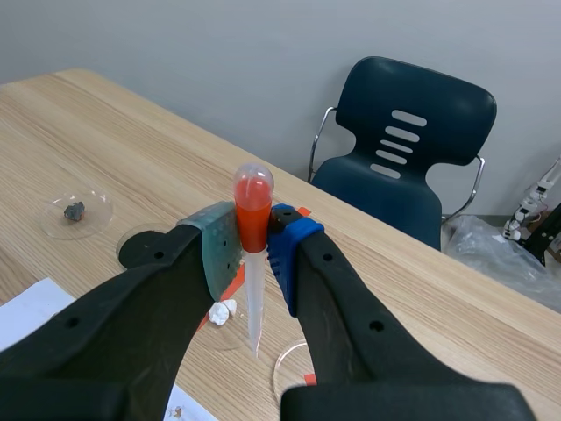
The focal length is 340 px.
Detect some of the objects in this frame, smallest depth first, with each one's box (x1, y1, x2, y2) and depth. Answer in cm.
1. white paper sheet: [0, 278, 217, 421]; 36.7 cm
2. clear petri dish: [272, 339, 315, 405]; 37.7 cm
3. white crumpled material: [209, 299, 237, 326]; 39.2 cm
4. black round object: [118, 231, 165, 269]; 44.4 cm
5. dark rock: [64, 202, 85, 222]; 45.8 cm
6. clear petri dish: [116, 223, 174, 269]; 46.5 cm
7. clear petri dish: [39, 189, 113, 239]; 49.1 cm
8. dark blue chair: [309, 57, 496, 250]; 107.2 cm
9. clear plastic bag: [443, 216, 561, 313]; 157.4 cm

